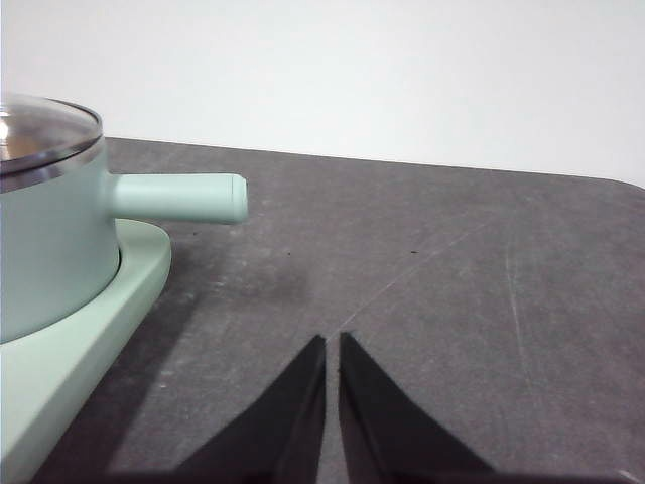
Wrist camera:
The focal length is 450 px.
range to the spot at (380, 91) = 683 mm
the spot at (194, 464) camera distance = 69 mm
closer: the spot at (70, 431) or the spot at (262, 152) = The spot at (70, 431)
